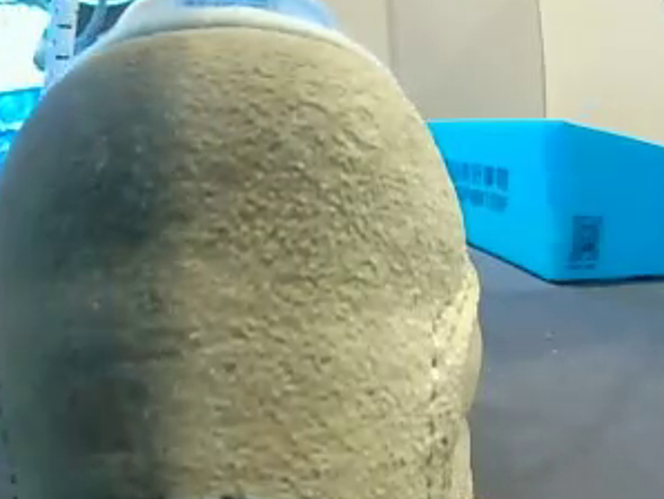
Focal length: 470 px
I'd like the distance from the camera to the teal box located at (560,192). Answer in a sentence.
The teal box located at (560,192) appears at a camera distance of 15 in.
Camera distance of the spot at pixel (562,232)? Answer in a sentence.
The spot at pixel (562,232) has a depth from the camera of 15 in.
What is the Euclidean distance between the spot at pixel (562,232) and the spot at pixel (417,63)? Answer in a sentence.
The estimated distance from the spot at pixel (417,63) to the spot at pixel (562,232) is 73 in.
